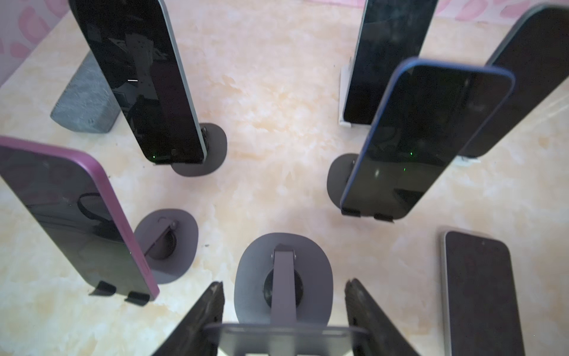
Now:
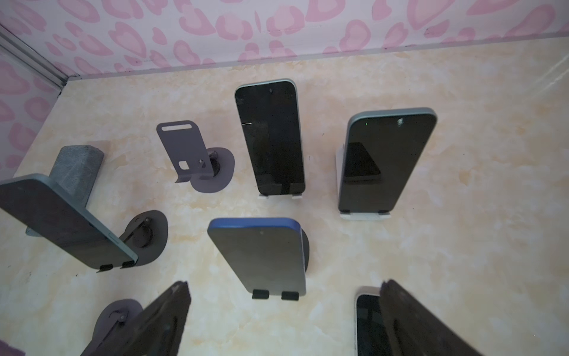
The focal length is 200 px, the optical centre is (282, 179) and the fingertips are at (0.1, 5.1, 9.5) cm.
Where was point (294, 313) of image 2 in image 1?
[374, 243]
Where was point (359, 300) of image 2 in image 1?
[447, 236]
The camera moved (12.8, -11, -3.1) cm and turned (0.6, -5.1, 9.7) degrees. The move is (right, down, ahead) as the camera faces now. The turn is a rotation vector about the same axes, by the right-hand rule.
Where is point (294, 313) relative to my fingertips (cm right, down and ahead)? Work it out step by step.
Match in image 1: (374, 243)
Lens distortion: small
With the camera's turn undone = (374, 243) rotated by (-0.6, 5.1, -9.7) degrees = (407, 230)
Parallax in x = 407 - 294 = 113 px
Pixels from centre = 407 - 282 = 125 px
Depth = (focal length · move right - pixels from centre · move ahead) / parallax = (200 · 12.8 - 125 · (-3.1)) / 113 = (2560 - (-387.5)) / 113 = 2947.5 / 113 = 26.1 cm
Right of the camera ≈ 1.6 cm
Down from the camera ≈ 16.3 cm
From the fingertips = (right, down, depth) - fingertips = (1.6, 16.3, 26.1) - (0.1, 5.1, 9.5) = (1.5, 11.2, 16.6) cm
Between the fingers? no
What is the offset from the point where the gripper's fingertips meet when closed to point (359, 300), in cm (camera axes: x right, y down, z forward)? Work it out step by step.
Match in image 1: (447, 236)
Lens distortion: small
With the camera's turn undone = (447, 236) rotated by (-0.6, 5.1, -9.7) degrees = (488, 210)
Parallax in x = 488 - 359 = 129 px
Pixels from centre = 488 - 282 = 206 px
Depth = (focal length · move right - pixels from centre · move ahead) / parallax = (200 · 12.8 - 206 · (-3.1)) / 129 = (2560 - (-638.6)) / 129 = 3198.6 / 129 = 24.8 cm
Right of the camera ≈ 9.7 cm
Down from the camera ≈ 14.1 cm
From the fingertips = (right, down, depth) - fingertips = (9.7, 14.1, 24.8) - (0.1, 5.1, 9.5) = (9.6, 9.0, 15.3) cm
Between the fingers? no
